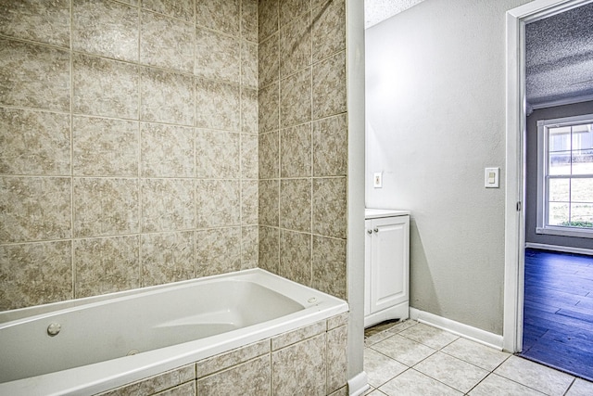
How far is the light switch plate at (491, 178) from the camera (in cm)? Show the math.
Edge pixels: (492, 167), (492, 188)
True size ≈ 13.3 cm
Apparent size = 188 − 167 = 21 px
Focal length ≈ 320 px
Distance from the camera = focal length × true size ÷ apparent size = 320 × 13.3 ÷ 21 = 202.7 cm
